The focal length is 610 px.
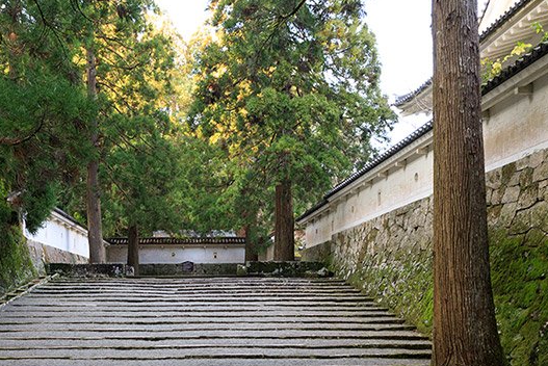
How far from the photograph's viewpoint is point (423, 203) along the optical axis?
10215 mm

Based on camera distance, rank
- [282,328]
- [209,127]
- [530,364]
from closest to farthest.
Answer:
[530,364] → [282,328] → [209,127]

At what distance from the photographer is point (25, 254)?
13.3 m

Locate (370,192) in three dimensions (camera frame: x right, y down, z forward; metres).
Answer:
(2.03, 0.20, 13.17)

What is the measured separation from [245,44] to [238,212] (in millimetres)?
5026

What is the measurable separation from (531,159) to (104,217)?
51.3ft

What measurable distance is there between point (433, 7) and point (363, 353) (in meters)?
4.26

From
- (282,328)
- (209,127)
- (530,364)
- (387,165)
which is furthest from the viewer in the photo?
(209,127)

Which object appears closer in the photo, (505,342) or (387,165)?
(505,342)

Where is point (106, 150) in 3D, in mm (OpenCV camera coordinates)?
(-4544, -887, 16310)

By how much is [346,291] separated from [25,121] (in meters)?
7.28

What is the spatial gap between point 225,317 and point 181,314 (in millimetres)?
771

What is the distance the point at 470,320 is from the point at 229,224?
498 inches

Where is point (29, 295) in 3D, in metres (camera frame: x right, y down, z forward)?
(-4.73, 2.19, 11.64)

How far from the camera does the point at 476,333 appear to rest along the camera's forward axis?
5.65 meters

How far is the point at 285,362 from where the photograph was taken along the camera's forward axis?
24.3 ft

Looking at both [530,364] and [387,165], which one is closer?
[530,364]

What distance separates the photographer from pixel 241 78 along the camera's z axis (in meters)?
15.3

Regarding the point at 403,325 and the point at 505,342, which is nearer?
the point at 505,342

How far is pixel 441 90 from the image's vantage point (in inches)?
241

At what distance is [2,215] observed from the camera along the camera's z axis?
38.5 ft

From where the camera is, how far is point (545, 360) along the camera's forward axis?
19.3ft

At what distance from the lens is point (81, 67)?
634 inches
